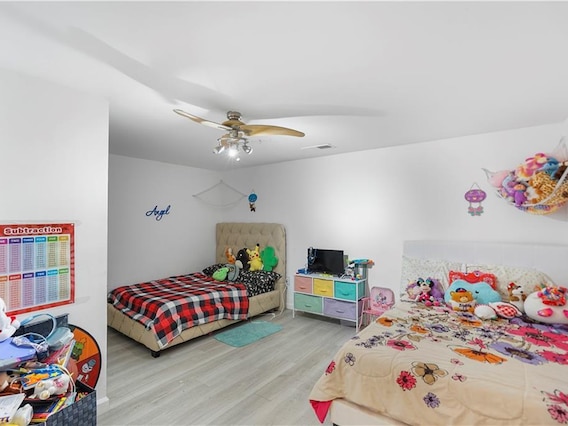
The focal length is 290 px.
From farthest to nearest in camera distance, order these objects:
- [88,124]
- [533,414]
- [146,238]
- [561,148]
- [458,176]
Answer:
[146,238] > [458,176] > [561,148] > [88,124] > [533,414]

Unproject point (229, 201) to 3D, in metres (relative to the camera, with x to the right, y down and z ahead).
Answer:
(-1.08, -0.23, 5.81)

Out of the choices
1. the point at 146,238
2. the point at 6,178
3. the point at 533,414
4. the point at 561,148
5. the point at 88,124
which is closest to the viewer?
the point at 533,414

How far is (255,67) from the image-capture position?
5.91 feet

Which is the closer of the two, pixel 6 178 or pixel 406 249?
pixel 6 178

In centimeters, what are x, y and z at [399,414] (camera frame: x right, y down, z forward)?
(72, 125, 179)

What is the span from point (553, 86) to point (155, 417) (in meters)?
3.84

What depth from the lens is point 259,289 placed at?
14.7 ft

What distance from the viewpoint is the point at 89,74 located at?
192 cm

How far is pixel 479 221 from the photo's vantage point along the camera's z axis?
3301 mm

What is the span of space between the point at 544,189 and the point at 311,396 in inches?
107

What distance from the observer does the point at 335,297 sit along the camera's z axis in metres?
4.03

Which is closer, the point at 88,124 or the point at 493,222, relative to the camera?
the point at 88,124

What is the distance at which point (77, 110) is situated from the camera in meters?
2.17

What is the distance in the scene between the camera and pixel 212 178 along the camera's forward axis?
570cm

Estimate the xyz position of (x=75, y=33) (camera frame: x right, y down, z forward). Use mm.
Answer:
(-1057, -910, 1491)

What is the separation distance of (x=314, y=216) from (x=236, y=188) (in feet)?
5.96

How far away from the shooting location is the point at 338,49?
1607 mm

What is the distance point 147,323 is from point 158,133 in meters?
2.12

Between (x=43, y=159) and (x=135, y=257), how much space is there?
9.21 ft

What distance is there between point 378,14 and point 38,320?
8.35ft

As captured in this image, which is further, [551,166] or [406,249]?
[406,249]

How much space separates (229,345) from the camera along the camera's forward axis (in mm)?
3509
